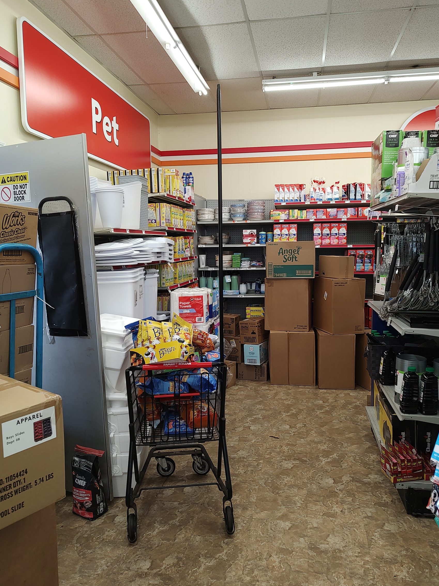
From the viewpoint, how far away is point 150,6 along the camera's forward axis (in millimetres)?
2940

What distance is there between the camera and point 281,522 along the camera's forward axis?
219 centimetres

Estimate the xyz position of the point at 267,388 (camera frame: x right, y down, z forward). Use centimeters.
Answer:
(53, 106, 443)

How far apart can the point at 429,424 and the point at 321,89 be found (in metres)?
4.25

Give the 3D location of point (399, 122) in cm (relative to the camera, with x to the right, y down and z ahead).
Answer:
(254, -241, 556)

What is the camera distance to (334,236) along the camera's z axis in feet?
17.1

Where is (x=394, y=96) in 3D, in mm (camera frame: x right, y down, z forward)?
(2366, -2652, 5308)

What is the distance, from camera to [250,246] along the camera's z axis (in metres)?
5.43

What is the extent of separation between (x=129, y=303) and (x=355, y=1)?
3.15 metres

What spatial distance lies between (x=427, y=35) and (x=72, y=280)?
416 cm

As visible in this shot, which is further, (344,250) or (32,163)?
(344,250)

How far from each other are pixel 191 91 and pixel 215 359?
412cm

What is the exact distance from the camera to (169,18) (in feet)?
11.7

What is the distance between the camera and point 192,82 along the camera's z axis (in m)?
4.33

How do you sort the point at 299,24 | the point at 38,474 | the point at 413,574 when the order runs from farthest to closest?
the point at 299,24 > the point at 413,574 > the point at 38,474

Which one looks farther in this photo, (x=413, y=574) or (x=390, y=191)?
(x=390, y=191)

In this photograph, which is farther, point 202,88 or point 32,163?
point 202,88

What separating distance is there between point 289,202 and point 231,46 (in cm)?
197

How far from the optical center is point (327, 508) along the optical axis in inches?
90.8

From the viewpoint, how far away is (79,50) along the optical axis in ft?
12.7

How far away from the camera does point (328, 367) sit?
434 cm

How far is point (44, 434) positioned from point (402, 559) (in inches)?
71.5

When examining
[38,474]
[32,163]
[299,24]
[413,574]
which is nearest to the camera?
[38,474]
